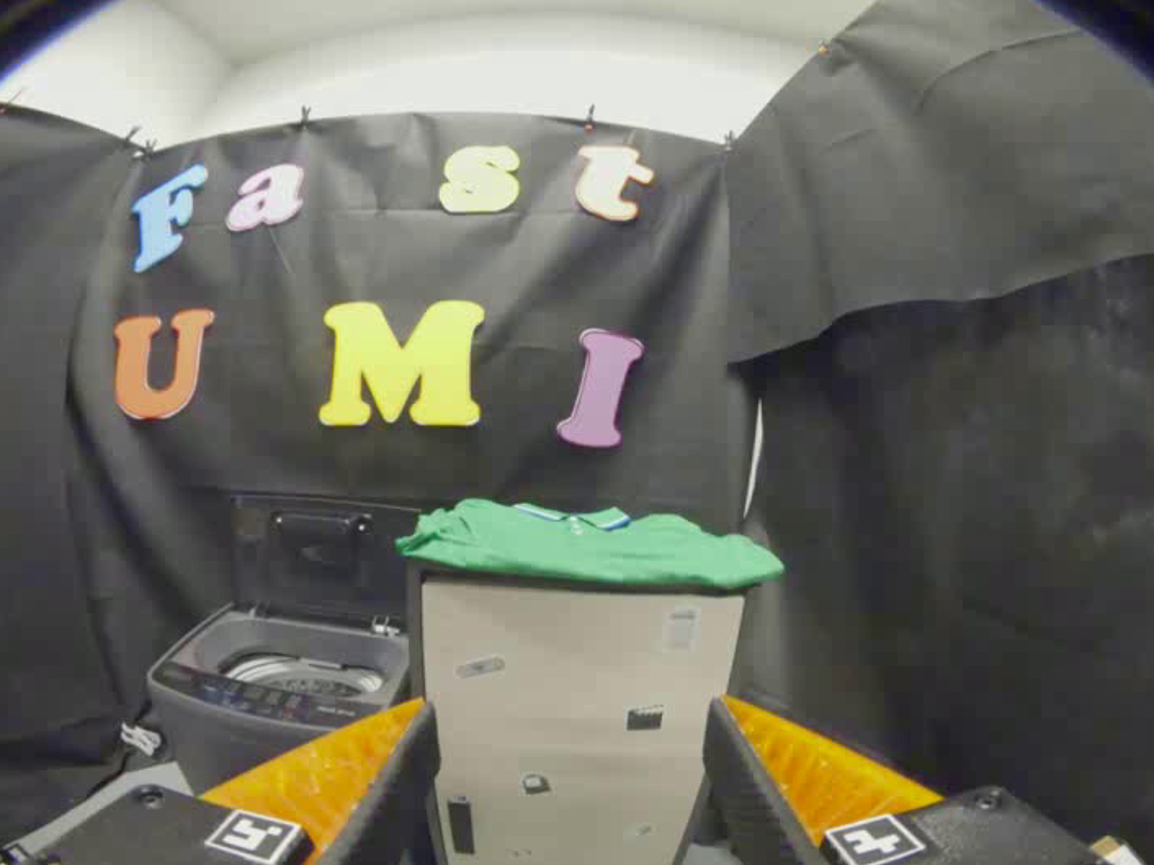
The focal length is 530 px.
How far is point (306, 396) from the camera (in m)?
1.044
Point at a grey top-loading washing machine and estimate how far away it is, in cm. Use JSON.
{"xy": [280, 700], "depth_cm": 55.3}
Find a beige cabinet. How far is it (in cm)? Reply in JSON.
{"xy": [571, 756], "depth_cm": 57.0}
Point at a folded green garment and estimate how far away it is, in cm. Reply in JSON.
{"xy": [595, 546], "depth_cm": 60.6}
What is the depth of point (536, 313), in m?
1.106
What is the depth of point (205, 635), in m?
0.662
